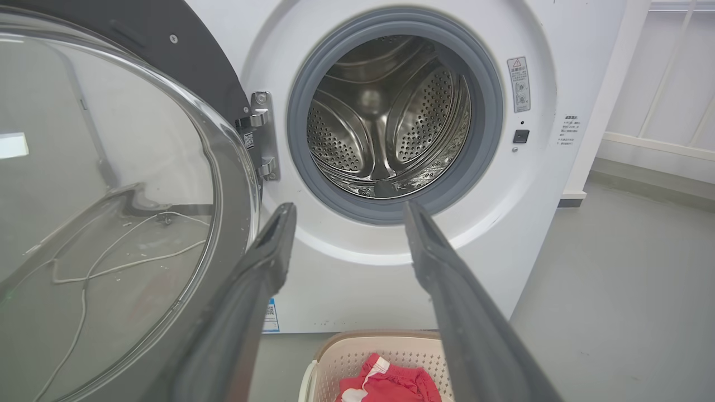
Camera-to-spot at (376,155) range? (Unit: centimeters) Spell it out.
eighty-five centimetres
How far is the spot at (394,253) from me, looking through this camera? (Unit: centimeters) Spell it out.
fifty-four centimetres
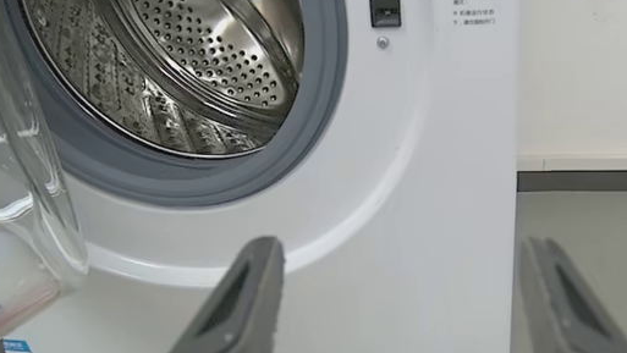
Camera-to-spot at (259,127) range? (Unit: centimeters) Spell it out.
ninety-six centimetres
How far is the spot at (108,214) from me, looking through this camera? (Unit: centimeters) Spell it out.
sixty-one centimetres
